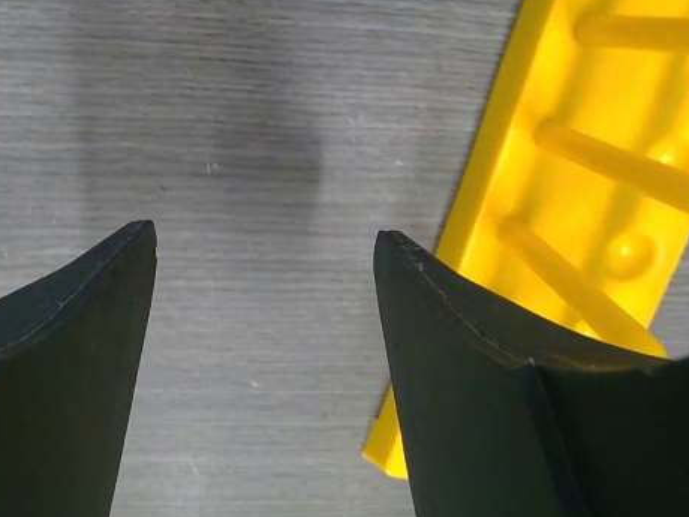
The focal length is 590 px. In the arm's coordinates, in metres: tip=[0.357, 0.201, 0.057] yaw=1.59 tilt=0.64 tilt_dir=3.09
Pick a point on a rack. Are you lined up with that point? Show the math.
Rack: pixel (601, 161)
Spot straight below the gripper: (258, 199)
Error right in the picture: about 0.084 m
Error up in the picture: about 0.022 m
Picture right, in the arm's axes = (cos(yaw), sin(yaw)) = (cos(1.59), sin(1.59)) = (-0.019, 1.000)
Picture up, in the arm's axes = (-sin(yaw), cos(yaw)) = (-1.000, -0.019)
Move = error right * picture right + error up * picture up = 0.084 * (-0.019, 1.000) + 0.022 * (-1.000, -0.019) = (-0.024, 0.084) m
New position = tip + move = (0.357, 0.201) + (-0.024, 0.084) = (0.333, 0.285) m
Length of the move = sqrt((-0.024)^2 + 0.084^2) = 0.087 m
Lined up (within 0.02 m)? 0.087 >= 0.02, so no
